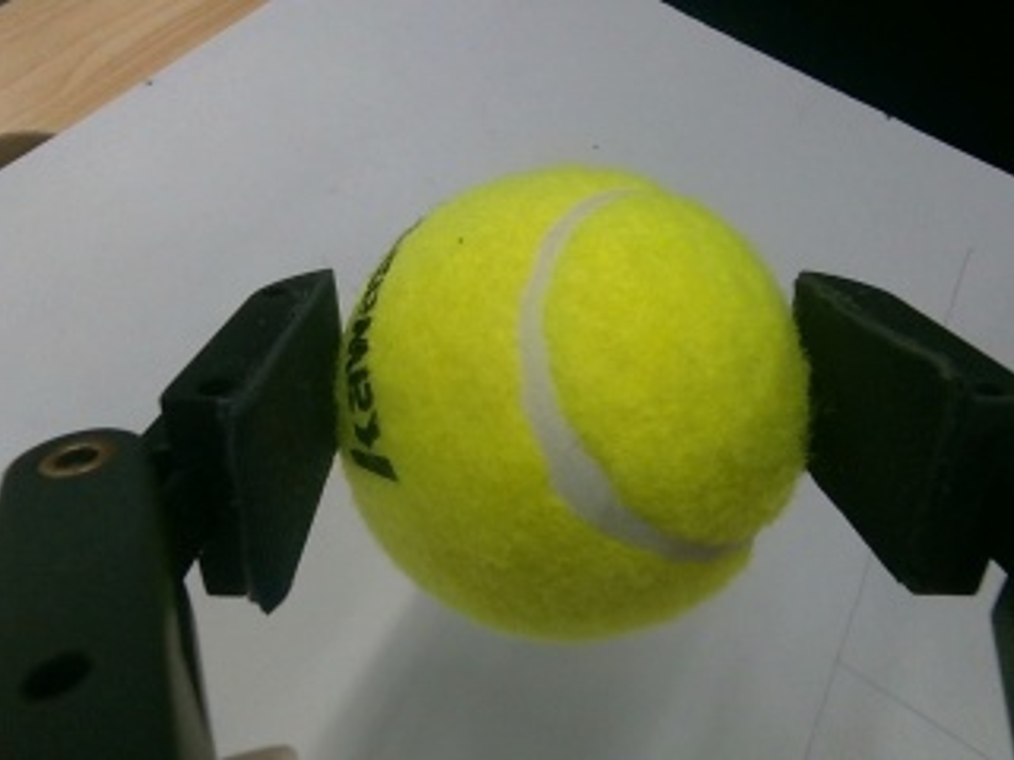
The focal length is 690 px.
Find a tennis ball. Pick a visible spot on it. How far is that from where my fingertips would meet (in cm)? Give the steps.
Where the fingertips would meet: at (549, 350), depth ≈ 10.8 cm
Tennis ball: at (571, 372), depth ≈ 8.2 cm
Forward = object depth − fingertip depth = 8.2 − 10.8 = -2.6 cm
Right of the fingertips ≈ 0.2 cm
Down from the fingertips ≈ 0.4 cm
Straight-line distance = √(forward² + right² + down²) = √((-2.6)² + 0.2² + 0.4²) = 2.6 cm
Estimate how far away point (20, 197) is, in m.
0.224
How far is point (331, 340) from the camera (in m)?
0.106
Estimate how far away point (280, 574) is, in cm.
8.7
